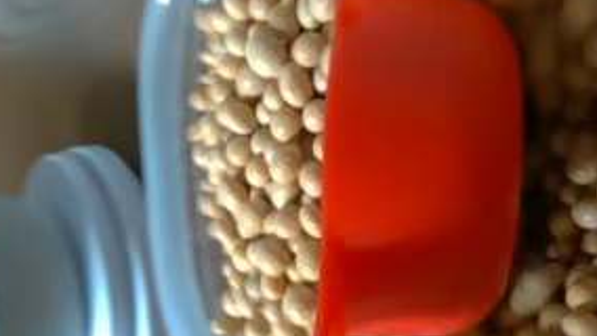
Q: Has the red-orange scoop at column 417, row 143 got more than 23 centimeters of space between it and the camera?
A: no
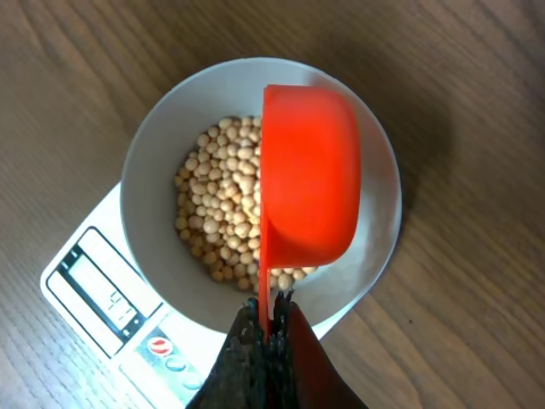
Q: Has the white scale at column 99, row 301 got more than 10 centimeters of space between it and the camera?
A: yes
